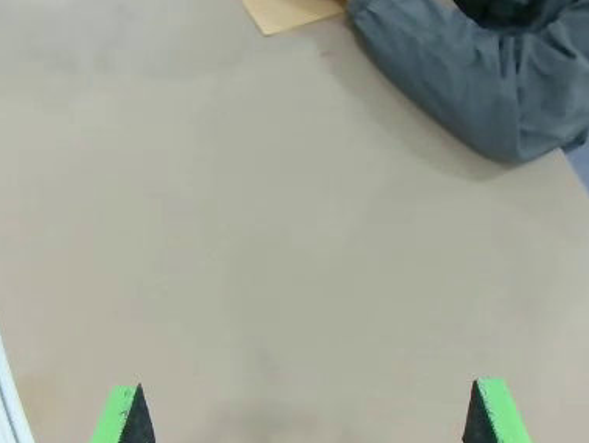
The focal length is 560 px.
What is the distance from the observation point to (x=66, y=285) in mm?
478

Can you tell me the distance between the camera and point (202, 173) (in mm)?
528

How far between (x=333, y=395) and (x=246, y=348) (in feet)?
0.271

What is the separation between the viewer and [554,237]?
52.5cm

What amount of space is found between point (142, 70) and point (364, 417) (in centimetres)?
41.1

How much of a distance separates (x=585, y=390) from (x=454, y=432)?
0.454ft

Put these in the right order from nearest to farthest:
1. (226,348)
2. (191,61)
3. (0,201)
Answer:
(226,348) < (0,201) < (191,61)

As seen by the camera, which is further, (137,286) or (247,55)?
(247,55)

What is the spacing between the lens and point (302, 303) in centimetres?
48.5

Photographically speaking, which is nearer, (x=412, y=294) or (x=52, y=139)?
(x=412, y=294)

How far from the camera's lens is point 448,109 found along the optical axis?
20.79 inches

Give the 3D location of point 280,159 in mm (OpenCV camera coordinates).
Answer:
(-14, -60, 539)

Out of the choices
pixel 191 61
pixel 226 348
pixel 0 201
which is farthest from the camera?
pixel 191 61

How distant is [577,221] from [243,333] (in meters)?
0.354

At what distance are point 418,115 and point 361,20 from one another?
11.6 cm

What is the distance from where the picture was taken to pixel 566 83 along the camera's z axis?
0.473m

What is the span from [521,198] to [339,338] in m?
0.236

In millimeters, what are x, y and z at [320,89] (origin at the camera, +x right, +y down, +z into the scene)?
(27, -137, 575)

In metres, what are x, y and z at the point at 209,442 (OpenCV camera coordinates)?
(-0.071, 0.179, 0.433)

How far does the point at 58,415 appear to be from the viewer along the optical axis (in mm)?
432

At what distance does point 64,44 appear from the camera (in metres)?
0.585

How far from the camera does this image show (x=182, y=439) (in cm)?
43.3

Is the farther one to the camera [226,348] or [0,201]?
[0,201]
